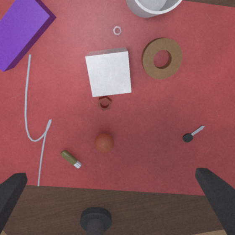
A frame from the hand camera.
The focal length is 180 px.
the ball left or right of hand - Left
the nut at <103, 106> left or right of hand - Left
the roll of tape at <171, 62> left or right of hand - Right
the block at <22, 30> left or right of hand - Left
the plug left or right of hand - Left
remaining fingertip advance to the nut at <103, 106> - 251 millimeters
end effector to the roll of tape axial - 237 millimeters
